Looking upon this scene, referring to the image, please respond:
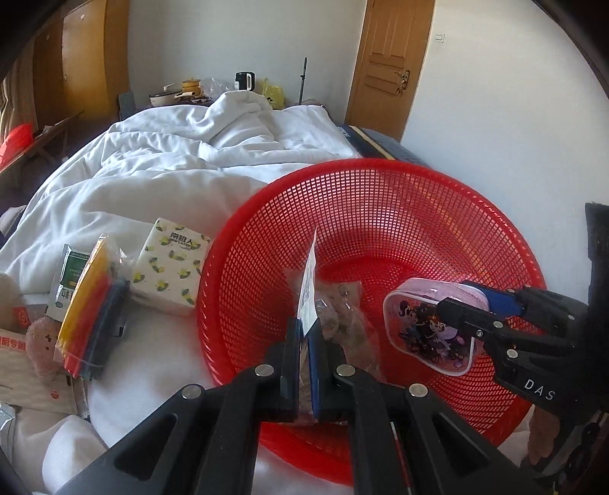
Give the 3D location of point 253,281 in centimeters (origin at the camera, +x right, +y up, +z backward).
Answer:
(-4.7, -1.9, -23.0)

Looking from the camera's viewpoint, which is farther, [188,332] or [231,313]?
[231,313]

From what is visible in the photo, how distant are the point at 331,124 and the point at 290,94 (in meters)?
1.622

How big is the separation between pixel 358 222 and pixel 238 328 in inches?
8.30

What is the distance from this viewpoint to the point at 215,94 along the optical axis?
4.659 ft

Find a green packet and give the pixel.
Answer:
[67,278]

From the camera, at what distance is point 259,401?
0.067 metres

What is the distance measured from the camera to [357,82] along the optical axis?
6.052 feet

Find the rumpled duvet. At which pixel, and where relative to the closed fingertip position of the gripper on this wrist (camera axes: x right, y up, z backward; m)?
[171, 160], offset (-0.257, 0.237, -0.250)

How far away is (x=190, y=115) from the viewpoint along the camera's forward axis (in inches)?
20.62

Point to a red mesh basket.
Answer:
(380, 197)

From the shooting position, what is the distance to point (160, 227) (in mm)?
178

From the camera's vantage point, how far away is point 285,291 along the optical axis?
0.255m

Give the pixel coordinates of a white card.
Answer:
(308, 295)

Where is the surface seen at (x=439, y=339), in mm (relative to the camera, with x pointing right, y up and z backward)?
(112, -62, -157)

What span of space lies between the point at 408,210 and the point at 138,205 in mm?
333

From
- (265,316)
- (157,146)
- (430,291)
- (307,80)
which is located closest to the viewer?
(430,291)

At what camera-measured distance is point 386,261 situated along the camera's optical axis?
12.39 inches

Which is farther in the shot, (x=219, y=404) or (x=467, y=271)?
(x=467, y=271)

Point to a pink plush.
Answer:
(42, 342)

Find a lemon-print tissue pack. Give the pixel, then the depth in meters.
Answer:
[167,267], 0.165 meters

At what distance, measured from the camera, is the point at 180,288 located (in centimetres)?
16.3

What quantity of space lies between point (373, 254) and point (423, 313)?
0.540 feet
